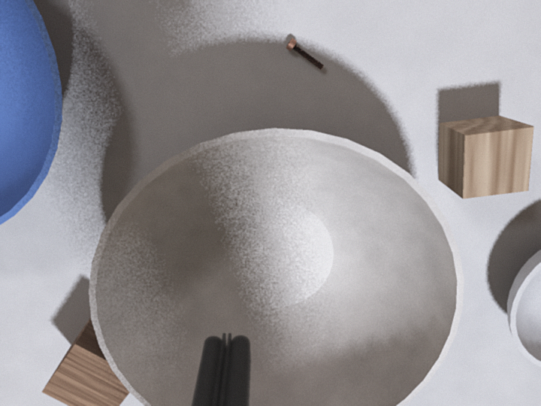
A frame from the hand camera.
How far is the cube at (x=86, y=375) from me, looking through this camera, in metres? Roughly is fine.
About 0.23 m from the camera.
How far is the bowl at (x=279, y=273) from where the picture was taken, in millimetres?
Roughly 254 mm from the viewpoint.
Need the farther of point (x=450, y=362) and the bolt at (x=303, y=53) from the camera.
My answer is point (x=450, y=362).
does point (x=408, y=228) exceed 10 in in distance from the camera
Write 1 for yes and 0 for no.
0
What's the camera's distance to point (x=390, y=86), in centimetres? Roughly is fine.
Around 22 cm.
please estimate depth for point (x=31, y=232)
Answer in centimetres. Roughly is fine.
Point (x=31, y=232) sits about 25 cm away.
